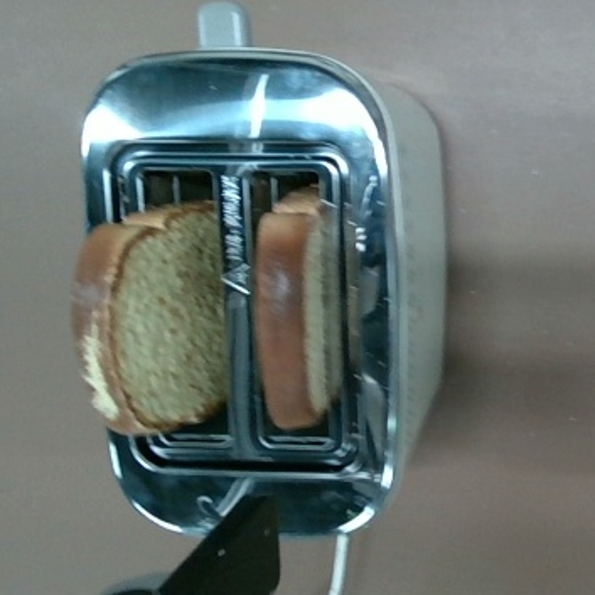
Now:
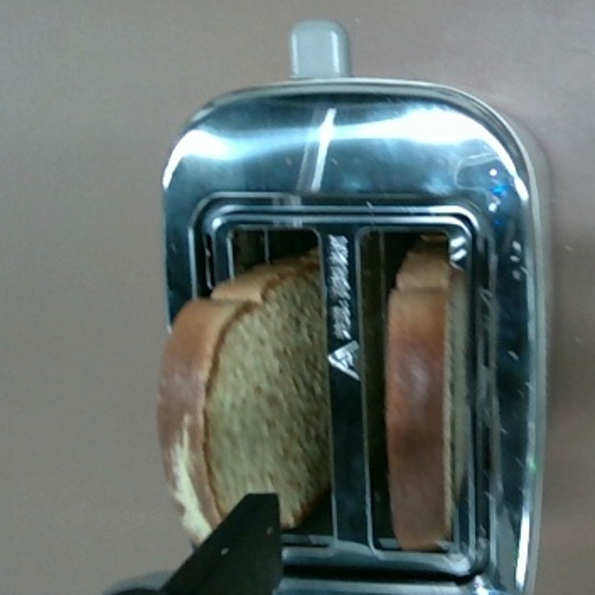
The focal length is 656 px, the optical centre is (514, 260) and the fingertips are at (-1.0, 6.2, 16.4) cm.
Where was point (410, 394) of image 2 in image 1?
[275, 292]
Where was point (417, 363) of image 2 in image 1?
[280, 267]
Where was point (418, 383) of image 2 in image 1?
[282, 283]
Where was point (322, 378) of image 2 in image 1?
[225, 302]
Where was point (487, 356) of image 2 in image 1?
[354, 277]
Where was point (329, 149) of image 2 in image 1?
[222, 104]
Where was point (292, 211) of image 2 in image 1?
[192, 156]
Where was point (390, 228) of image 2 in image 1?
[273, 170]
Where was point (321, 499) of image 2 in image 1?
[222, 405]
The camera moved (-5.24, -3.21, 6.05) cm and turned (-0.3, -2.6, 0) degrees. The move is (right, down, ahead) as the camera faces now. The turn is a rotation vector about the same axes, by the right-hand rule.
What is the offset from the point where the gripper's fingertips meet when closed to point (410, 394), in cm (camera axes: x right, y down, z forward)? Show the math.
In image 1: (275, 292)
Lens distortion: small
Corrected for the turn = (275, 292) rotated by (0.3, 2.6, 0) degrees = (308, 288)
Shift in y = 288 - 394 = -106 px
Pixels from centre = 288 - 260 = 28 px
Depth = (focal length × move down - pixels from centre × move ahead) / shift = (656 × (-3.21) - 28 × 6.05) / (-106) = (-2105.76 - 169.4) / (-106) = -2275.16 / (-106) = 21.5 cm
Right of the camera = (x - centre x) × depth / focal length = (410 - 514) × 21.5 / 656 = -3.4 cm
Down from the camera = (y - centre y) × depth / focal length = (394 - 260) × 21.5 / 656 = 4.4 cm
From the fingertips = (right, down, depth) - fingertips = (-3.4, 4.4, 21.5) - (-1.0, 6.2, 16.4) = (-2.4, -1.8, 5.1) cm
Between the fingers? no
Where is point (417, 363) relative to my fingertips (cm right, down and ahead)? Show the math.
In image 1: (280, 267)
Lens distortion: small
Corrected for the turn = (280, 267) rotated by (0.3, 2.6, 0) degrees = (313, 263)
Shift in x = 313 - 417 = -104 px
Pixels from centre = 313 - 514 = -201 px
Depth = (focal length × move right - pixels from centre × move ahead) / shift = (656 × (-5.24) - (-201) × 6.05) / (-104) = (-3437.44 - (-1216.05)) / (-104) = -2221.39 / (-104) = 21.4 cm
Right of the camera = (x - centre x) × depth / focal length = (417 - 514) × 21.4 / 656 = -3.2 cm
Down from the camera = (y - centre y) × depth / focal length = (363 - 260) × 21.4 / 656 = 3.4 cm
From the fingertips = (right, down, depth) - fingertips = (-3.2, 3.4, 21.4) - (-1.0, 6.2, 16.4) = (-2.2, -2.8, 5.0) cm
Between the fingers? no
